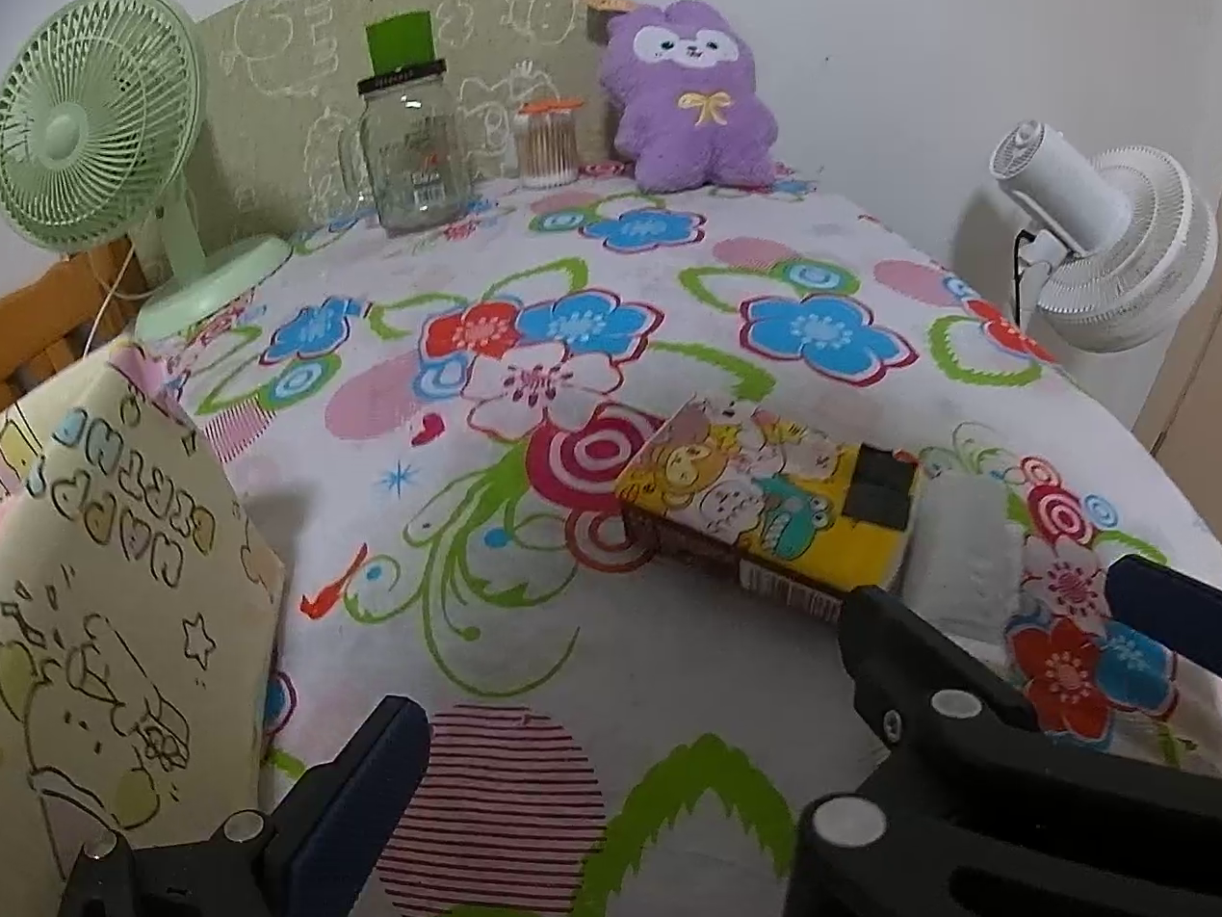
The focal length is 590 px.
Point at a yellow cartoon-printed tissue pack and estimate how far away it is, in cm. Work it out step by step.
Location: (745, 492)
Opposite edges: (633, 459), (904, 550)
Span in pixels = sqrt((904 - 633)^2 + (550 - 459)^2) = 286 px
True span: about 7.6 cm
Distance = focal length * true span / span in pixels = 590 * 7.6 / 286 = 15.7 cm
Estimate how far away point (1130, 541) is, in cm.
16.8
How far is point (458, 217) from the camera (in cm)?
41.1
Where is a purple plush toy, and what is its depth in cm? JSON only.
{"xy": [675, 70], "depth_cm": 37.6}
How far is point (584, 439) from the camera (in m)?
0.209
